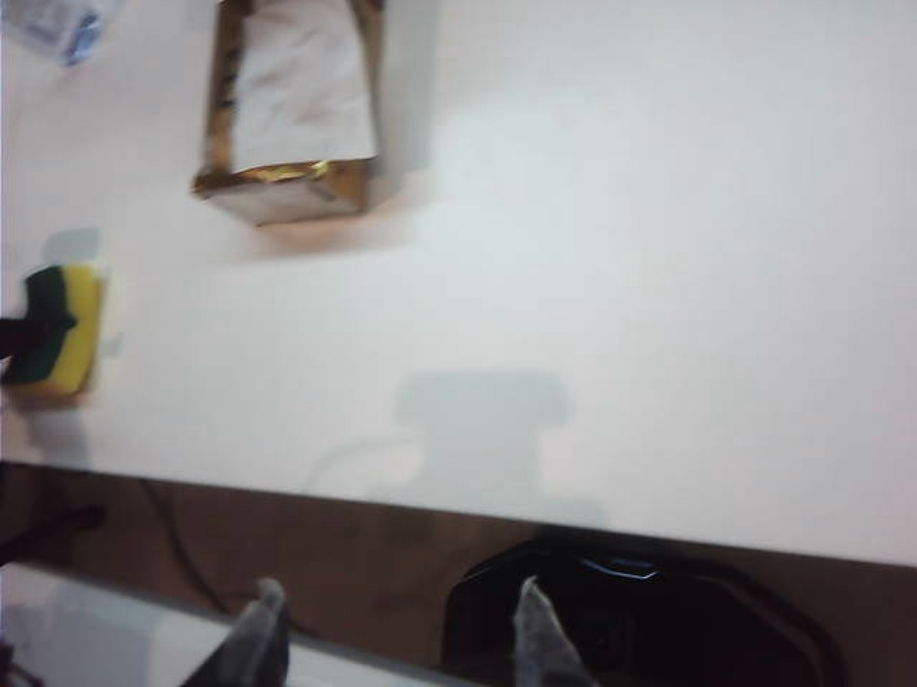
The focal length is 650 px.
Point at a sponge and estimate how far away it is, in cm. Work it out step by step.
Position in the image: (62, 292)
Opposite edges: (40, 393), (73, 264)
Span in the image = sqrt((73 - 40)^2 + (393 - 264)^2) = 133 px
Physical span ≈ 10.5 cm
Distance from the camera = focal length * physical span / span in the image = 650 * 10.5 / 133 = 51.3 cm
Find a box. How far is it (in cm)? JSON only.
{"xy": [307, 189], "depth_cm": 37.9}
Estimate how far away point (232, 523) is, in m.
1.558
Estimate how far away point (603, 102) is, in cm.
34.0
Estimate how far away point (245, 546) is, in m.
1.526
